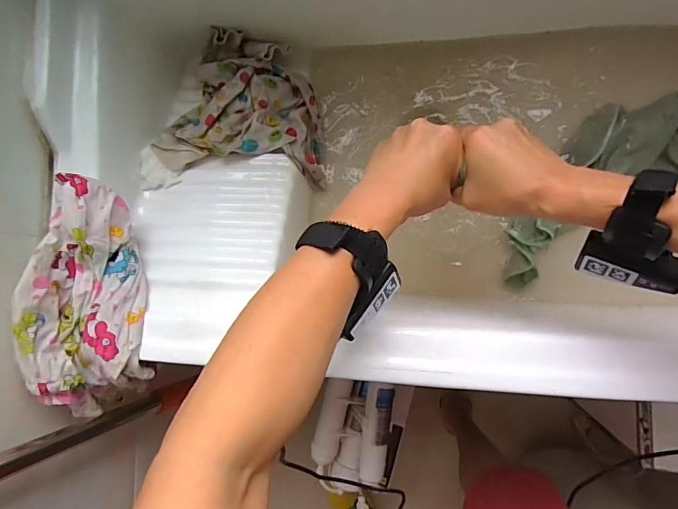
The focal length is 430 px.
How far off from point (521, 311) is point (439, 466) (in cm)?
78.8

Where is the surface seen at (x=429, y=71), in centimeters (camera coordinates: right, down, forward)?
(12.2, -24.7, 57.7)

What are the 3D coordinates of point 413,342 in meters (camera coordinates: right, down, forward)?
(0.071, 0.084, 0.405)

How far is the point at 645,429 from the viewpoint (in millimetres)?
549

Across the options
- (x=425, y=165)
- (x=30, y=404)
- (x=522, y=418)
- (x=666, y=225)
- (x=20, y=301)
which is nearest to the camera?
(x=666, y=225)

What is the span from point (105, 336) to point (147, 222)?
14.3 cm

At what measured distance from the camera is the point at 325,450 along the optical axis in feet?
2.633

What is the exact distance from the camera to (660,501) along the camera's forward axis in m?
0.961

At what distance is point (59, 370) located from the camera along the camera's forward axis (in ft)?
1.409

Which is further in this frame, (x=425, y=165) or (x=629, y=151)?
(x=629, y=151)

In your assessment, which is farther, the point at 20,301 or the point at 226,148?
the point at 226,148

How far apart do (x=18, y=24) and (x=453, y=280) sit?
56.7cm

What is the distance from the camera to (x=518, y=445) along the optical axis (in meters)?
1.108

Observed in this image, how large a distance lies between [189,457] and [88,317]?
0.313 m

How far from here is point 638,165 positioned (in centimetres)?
52.8

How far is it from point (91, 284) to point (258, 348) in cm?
30.7

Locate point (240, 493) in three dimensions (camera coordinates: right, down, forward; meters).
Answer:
(-0.047, 0.113, 0.202)

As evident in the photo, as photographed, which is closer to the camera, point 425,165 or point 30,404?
point 425,165

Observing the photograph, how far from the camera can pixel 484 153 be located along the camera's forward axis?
0.346 metres

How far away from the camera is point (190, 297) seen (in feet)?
1.507

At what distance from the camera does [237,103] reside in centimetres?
53.4

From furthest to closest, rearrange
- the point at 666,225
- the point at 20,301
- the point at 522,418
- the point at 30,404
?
the point at 522,418 > the point at 30,404 > the point at 20,301 > the point at 666,225

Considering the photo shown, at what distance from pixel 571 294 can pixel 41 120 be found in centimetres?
64.4
